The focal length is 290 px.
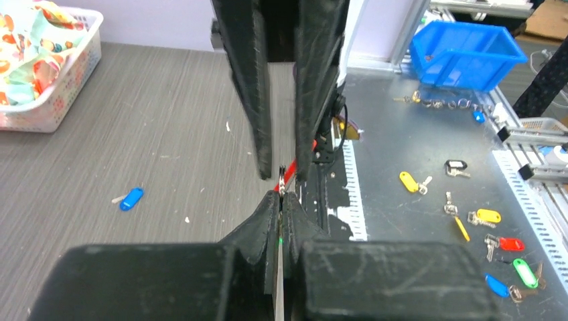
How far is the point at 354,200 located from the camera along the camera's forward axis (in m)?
0.56

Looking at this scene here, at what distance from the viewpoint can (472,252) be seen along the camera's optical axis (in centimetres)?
51.4

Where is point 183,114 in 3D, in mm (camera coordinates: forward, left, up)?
(660, 228, 111)

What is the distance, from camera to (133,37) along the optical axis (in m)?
0.81

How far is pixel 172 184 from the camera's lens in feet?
1.79

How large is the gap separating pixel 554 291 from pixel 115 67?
1031 millimetres

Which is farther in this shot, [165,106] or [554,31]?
[554,31]

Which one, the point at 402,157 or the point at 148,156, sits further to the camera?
the point at 402,157

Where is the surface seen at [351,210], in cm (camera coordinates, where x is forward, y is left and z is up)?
(54.4, -12.8, -9.1)

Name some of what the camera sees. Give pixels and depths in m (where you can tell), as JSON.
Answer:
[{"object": "blue key", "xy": [131, 198], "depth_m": 0.516}, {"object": "metal shelf", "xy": [402, 147], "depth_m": 0.653}, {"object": "blue bin", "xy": [469, 47]}, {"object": "keyring", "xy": [284, 188]}]

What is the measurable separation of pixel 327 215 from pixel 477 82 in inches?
23.95

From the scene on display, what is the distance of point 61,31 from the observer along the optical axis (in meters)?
0.61

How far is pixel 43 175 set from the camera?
1.749 ft

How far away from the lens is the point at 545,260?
20.39 inches

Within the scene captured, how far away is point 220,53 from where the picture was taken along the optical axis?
2.661ft

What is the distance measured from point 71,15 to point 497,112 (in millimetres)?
1094

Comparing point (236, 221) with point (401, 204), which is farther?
point (401, 204)

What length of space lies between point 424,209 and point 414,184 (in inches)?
2.13
